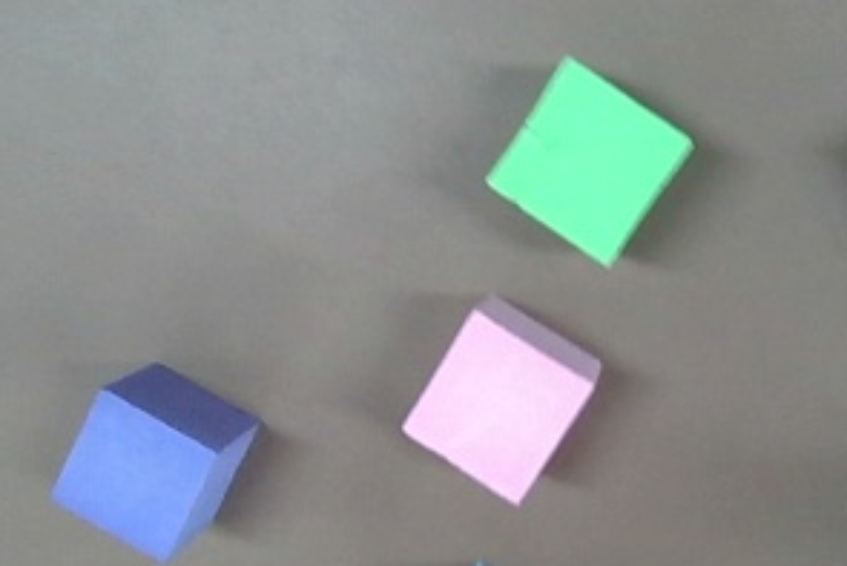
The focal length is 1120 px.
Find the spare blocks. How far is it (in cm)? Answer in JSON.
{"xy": [501, 403], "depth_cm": 46.9}
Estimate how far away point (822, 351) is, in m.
0.51
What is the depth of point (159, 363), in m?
0.54
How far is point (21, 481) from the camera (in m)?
0.56
